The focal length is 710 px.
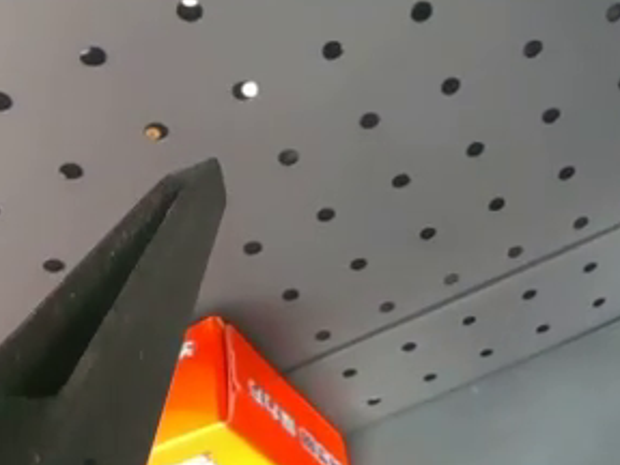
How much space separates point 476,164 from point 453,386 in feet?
0.35

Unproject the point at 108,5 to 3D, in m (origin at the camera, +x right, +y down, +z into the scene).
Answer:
(-0.042, -0.049, 0.162)

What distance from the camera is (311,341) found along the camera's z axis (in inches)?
9.75

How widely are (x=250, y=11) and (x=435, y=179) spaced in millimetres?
75

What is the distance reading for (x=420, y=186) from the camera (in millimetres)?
211

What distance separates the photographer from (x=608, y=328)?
0.887ft

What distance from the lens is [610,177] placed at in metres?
0.22

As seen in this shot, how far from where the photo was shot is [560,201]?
22.4cm

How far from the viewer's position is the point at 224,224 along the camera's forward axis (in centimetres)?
20.9

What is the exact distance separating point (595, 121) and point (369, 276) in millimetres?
86

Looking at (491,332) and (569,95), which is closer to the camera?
(569,95)

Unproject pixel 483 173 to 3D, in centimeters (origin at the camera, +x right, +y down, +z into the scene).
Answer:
(5.3, -1.8, 21.2)

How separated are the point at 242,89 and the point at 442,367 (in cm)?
13.8

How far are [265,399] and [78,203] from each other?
3.29 inches

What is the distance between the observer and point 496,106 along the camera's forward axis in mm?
197

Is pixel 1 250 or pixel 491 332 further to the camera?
pixel 491 332

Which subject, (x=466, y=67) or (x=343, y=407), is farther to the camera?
(x=343, y=407)

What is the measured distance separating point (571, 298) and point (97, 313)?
0.20 m

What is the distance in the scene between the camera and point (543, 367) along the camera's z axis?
0.27m

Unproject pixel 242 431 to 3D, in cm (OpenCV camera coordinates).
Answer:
(-1.8, 5.7, 20.9)

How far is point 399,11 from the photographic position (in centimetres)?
17.2
